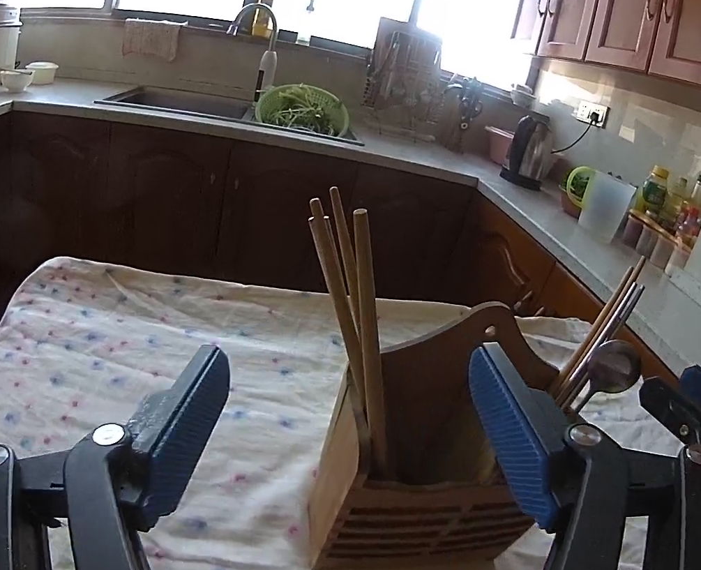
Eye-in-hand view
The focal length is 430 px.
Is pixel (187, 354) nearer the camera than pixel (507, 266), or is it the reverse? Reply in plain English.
That would be pixel (187, 354).
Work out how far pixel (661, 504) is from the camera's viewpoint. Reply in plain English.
Its depth is about 2.7 inches.
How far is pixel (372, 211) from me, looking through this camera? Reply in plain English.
I'd say 48.3 inches.
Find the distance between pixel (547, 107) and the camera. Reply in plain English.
67.4 inches from the camera.
